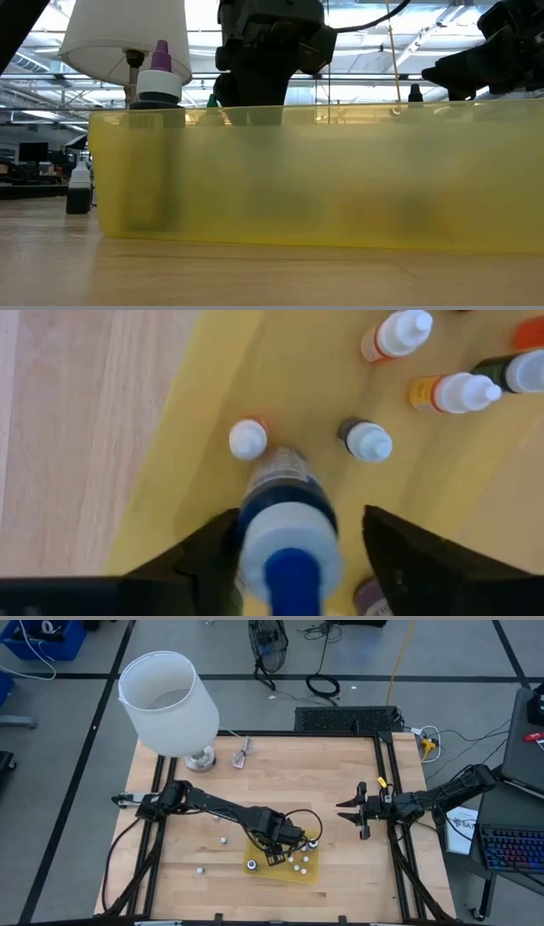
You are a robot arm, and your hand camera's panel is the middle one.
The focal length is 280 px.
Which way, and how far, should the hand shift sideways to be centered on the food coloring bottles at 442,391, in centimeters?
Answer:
6.8 centimeters to the right
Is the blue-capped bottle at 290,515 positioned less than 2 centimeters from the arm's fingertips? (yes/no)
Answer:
no
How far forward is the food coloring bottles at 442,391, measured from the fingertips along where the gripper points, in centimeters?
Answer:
3.5 centimeters
